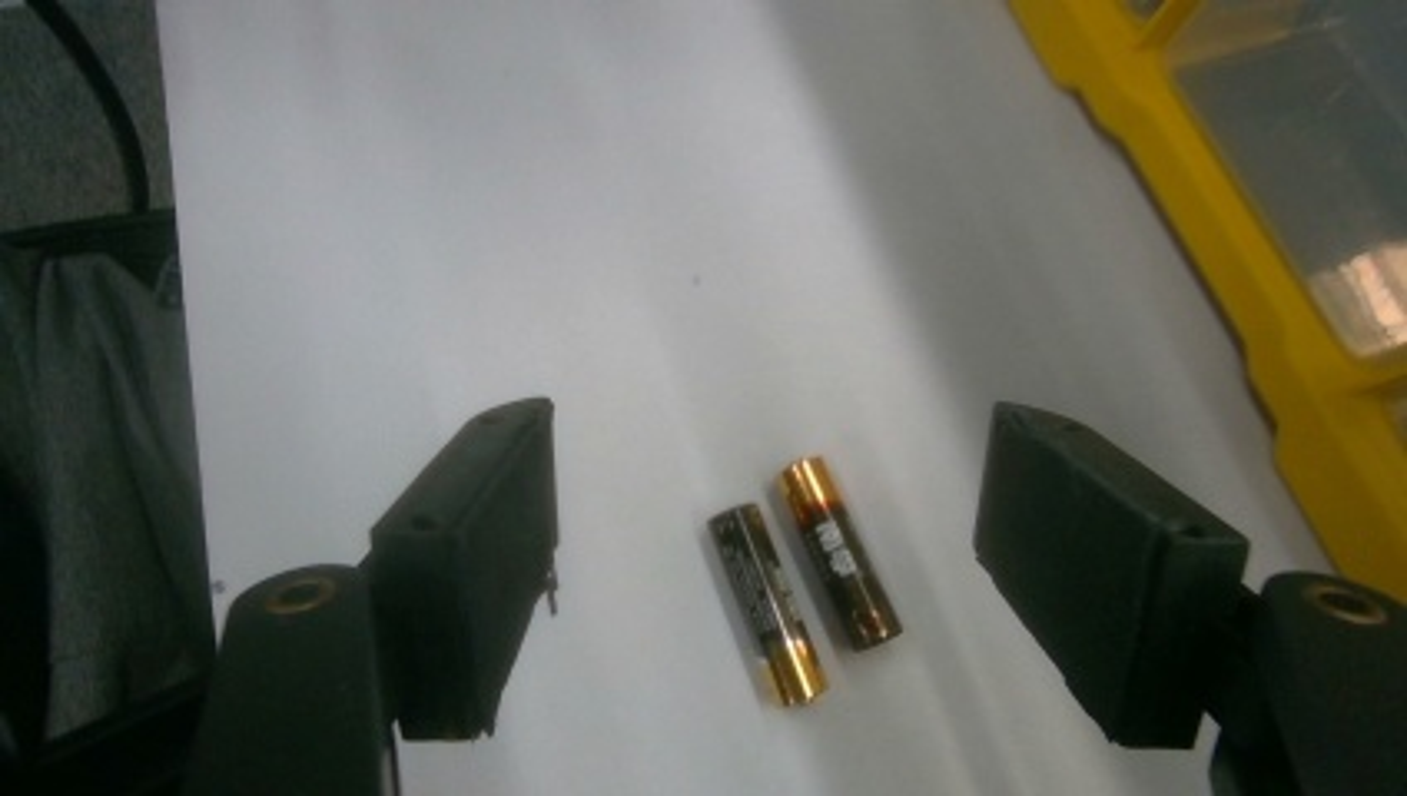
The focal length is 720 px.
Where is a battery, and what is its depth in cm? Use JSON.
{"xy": [741, 529], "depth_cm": 18.1}
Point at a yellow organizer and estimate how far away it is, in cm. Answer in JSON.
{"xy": [1242, 91], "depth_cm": 20.3}
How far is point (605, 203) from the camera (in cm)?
22.1
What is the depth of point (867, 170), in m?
0.233
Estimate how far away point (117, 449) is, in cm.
25.8
